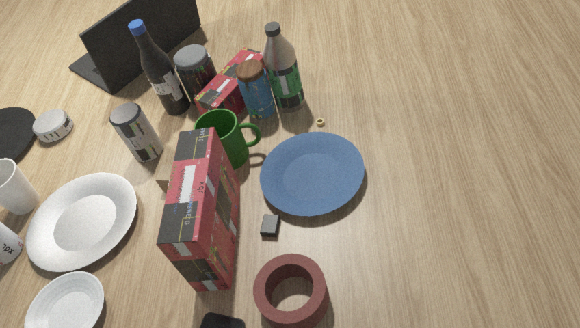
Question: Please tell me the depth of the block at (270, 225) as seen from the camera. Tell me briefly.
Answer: 81.1 cm.

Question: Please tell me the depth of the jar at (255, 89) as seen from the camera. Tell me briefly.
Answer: 92.9 cm.

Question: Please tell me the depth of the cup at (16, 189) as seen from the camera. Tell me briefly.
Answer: 90.5 cm.

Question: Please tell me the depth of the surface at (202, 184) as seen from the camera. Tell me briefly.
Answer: 69.6 cm.

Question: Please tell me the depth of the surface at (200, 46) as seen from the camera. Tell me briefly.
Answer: 100.3 cm.

